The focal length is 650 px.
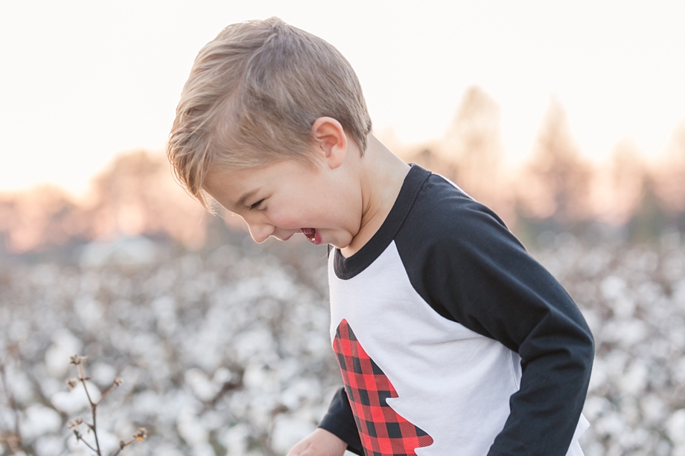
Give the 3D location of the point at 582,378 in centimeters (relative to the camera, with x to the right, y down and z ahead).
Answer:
(34, 21, 92)

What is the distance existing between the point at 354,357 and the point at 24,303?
5418 millimetres

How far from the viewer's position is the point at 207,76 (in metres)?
1.03

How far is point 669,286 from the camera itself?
534cm

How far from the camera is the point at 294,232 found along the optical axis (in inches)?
42.7

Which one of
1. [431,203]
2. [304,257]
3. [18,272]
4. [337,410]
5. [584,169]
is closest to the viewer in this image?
[431,203]

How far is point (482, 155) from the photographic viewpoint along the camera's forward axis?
587 inches

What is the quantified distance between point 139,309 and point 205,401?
280 cm

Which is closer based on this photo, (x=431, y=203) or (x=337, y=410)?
(x=431, y=203)

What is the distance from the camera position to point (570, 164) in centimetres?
1974

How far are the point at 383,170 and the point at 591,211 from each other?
1910cm

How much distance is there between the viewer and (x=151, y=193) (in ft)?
55.4

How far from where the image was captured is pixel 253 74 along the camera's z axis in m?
1.01

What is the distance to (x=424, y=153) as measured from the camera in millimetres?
10091

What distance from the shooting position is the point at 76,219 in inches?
832

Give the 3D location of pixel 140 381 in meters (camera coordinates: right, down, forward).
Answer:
(-1.18, 0.89, 3.81)

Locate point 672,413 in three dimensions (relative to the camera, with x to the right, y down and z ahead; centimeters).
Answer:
(147, 83, 292)

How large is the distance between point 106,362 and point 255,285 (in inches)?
47.7

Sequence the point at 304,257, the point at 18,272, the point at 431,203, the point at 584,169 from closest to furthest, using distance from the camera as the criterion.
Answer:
the point at 431,203
the point at 304,257
the point at 18,272
the point at 584,169

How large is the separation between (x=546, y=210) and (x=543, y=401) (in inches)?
768

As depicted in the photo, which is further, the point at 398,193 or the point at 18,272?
the point at 18,272

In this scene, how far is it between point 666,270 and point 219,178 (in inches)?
228

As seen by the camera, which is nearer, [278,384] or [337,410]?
[337,410]
